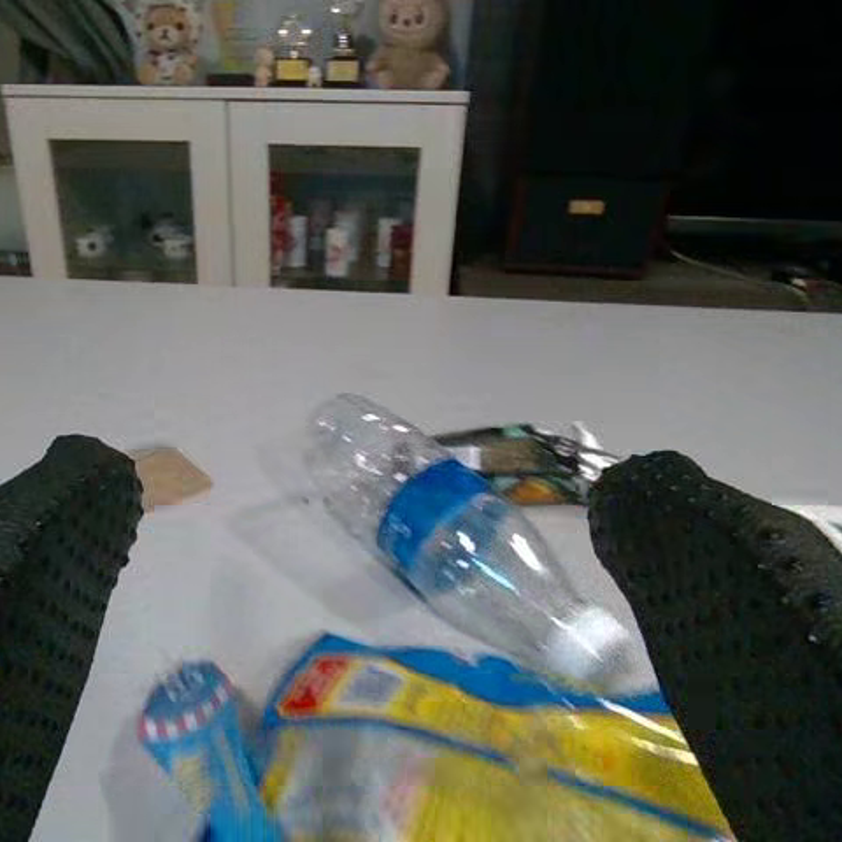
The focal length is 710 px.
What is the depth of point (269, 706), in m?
0.204
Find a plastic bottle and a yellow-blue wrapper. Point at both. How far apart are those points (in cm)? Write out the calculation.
Plastic bottle: pixel (456, 542), depth ≈ 26.1 cm
Yellow-blue wrapper: pixel (390, 744), depth ≈ 17.4 cm
Gap in the image plane ≈ 4.8 cm
Depth gap = 26.1 - 17.4 = 8.7 cm
Distance = sqrt(gap in the image plane^2 + depth gap^2) = sqrt(4.8^2 + 8.7^2) = 9.9 cm
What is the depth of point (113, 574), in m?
0.091
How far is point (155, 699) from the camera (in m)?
0.215
